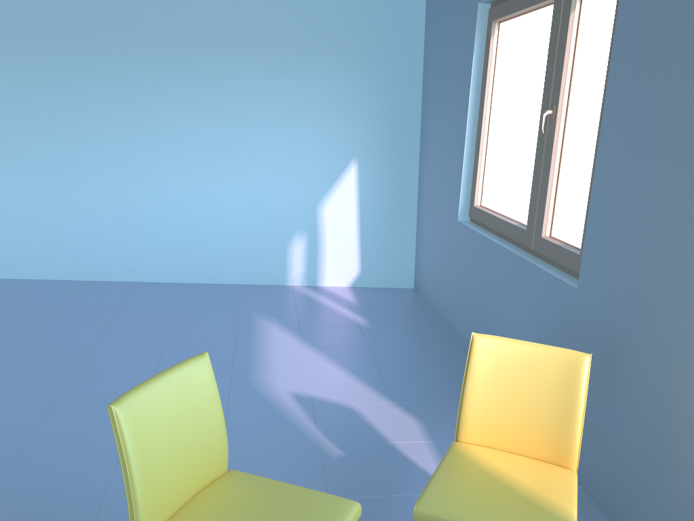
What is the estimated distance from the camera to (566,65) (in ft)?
8.41

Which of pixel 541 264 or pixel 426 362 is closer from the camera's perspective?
pixel 541 264

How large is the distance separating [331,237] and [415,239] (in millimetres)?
668

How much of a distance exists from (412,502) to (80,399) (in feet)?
5.21

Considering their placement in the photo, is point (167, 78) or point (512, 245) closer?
point (512, 245)

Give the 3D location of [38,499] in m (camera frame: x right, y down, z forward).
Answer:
(-1.05, 0.82, 2.05)

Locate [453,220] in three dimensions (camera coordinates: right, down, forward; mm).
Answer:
(678, -258, 3840)

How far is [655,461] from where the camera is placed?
1.86m

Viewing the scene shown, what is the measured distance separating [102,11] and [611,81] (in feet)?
11.8

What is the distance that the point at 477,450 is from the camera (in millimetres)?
1795

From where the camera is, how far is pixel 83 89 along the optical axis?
4.28m

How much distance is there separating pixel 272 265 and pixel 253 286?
0.22 meters

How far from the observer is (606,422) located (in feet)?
6.95

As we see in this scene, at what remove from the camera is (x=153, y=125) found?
4375 mm

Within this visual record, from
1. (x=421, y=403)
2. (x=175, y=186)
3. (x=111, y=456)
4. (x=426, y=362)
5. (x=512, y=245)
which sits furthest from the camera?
(x=175, y=186)

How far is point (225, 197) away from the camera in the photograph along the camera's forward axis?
4506 mm

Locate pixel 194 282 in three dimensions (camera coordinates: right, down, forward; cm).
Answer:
(-118, 17, 463)

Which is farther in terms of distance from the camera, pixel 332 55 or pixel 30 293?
pixel 332 55

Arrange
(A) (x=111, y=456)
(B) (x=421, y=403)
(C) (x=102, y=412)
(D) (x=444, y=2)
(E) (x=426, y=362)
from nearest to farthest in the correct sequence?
(A) (x=111, y=456) → (C) (x=102, y=412) → (B) (x=421, y=403) → (E) (x=426, y=362) → (D) (x=444, y=2)

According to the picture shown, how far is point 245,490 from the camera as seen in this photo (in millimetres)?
1548

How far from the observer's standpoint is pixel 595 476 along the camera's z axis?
218 cm

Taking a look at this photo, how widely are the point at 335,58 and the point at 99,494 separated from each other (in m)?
3.44

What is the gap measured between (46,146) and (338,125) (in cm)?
211
